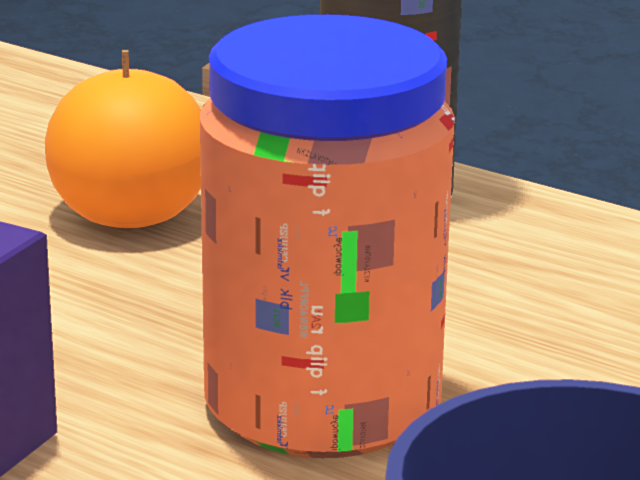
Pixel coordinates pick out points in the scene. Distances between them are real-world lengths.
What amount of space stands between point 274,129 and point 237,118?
0.043ft

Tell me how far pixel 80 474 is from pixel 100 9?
3370 millimetres

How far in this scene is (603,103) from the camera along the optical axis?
3417mm

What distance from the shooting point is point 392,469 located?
354mm

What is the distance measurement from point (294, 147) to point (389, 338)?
2.61 inches

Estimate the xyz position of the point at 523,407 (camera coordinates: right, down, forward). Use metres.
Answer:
(0.041, 0.034, 0.384)

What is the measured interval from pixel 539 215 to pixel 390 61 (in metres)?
0.207

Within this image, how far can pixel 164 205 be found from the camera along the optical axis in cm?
69.4

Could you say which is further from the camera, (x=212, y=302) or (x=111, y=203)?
(x=111, y=203)

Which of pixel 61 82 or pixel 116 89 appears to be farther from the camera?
pixel 61 82

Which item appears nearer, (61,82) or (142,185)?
(142,185)

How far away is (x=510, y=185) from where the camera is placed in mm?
756

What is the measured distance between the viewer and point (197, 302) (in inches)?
26.00

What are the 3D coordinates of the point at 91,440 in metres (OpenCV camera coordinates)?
(-0.070, 0.061, 0.576)

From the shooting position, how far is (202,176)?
554mm

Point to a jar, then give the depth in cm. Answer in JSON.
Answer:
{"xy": [325, 232], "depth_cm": 53.0}

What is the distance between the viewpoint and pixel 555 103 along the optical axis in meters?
3.414

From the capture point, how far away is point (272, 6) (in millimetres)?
3895
